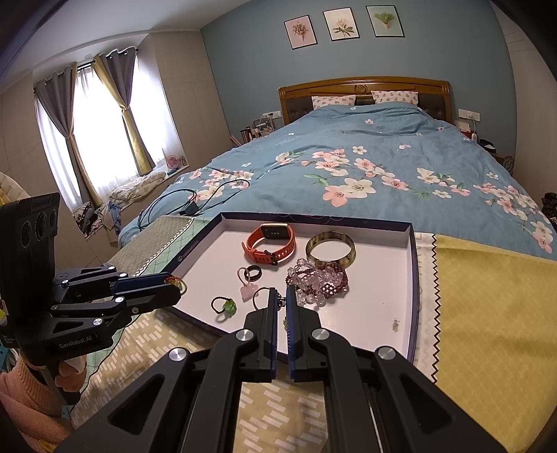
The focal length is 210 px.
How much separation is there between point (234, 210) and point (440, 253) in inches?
18.90

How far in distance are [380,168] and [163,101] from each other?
2479 millimetres

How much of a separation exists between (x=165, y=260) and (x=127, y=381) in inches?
8.73

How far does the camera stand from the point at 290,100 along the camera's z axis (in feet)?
6.535

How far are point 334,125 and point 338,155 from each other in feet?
2.304

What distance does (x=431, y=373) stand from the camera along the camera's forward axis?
12.0cm

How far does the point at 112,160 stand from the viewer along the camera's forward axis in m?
1.751

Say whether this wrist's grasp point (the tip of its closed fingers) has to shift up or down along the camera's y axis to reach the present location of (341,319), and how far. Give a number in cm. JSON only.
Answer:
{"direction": "down", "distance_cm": 3.9}

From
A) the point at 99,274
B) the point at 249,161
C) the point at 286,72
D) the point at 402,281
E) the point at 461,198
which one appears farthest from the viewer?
the point at 286,72

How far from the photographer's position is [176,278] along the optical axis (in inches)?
6.54

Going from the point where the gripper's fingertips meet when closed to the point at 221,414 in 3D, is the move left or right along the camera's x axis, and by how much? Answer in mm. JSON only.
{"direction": "left", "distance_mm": 17}

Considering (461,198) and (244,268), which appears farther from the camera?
(461,198)

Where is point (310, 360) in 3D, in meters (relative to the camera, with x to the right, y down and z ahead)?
(0.011, 0.044, 0.070)

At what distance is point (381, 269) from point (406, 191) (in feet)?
1.285

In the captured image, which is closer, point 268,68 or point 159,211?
point 159,211

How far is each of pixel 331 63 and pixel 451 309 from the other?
2.392 metres

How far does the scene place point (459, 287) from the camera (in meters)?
0.171

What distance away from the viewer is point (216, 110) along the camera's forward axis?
95.92 inches

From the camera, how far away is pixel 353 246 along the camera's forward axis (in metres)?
0.253

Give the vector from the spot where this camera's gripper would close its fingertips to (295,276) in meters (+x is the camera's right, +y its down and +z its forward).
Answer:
(0.016, 0.002, 0.108)

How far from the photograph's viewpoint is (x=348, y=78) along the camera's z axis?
1.582 meters

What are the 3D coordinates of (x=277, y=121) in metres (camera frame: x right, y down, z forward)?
(-0.022, -1.451, 2.312)

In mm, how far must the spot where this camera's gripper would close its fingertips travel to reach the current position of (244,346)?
57

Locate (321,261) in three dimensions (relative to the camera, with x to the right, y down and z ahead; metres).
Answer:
(0.047, 0.023, 0.241)

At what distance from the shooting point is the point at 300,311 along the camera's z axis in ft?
0.324

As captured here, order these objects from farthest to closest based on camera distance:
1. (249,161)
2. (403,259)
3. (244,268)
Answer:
(249,161), (244,268), (403,259)

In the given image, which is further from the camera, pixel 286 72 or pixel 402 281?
pixel 286 72
